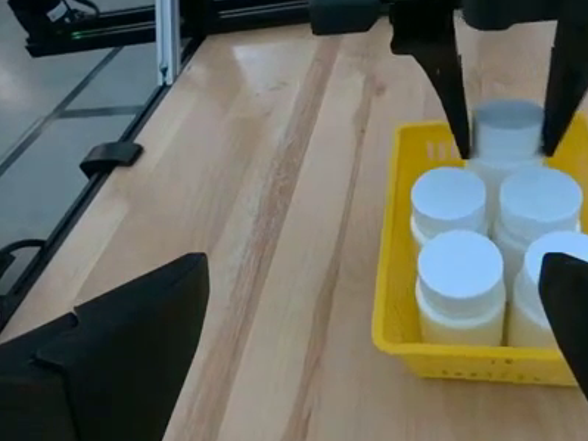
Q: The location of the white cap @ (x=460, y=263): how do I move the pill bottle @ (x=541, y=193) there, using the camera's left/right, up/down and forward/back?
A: Left by 4.3 centimetres; down by 2.9 centimetres; back by 1.7 centimetres
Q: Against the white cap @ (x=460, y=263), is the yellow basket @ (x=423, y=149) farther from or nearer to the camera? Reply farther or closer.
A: Farther
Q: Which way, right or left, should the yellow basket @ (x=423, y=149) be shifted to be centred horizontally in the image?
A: Left
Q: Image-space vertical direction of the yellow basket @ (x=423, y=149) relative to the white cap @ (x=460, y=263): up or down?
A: Up
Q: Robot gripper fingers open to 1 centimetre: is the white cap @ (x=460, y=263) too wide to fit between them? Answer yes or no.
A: Yes
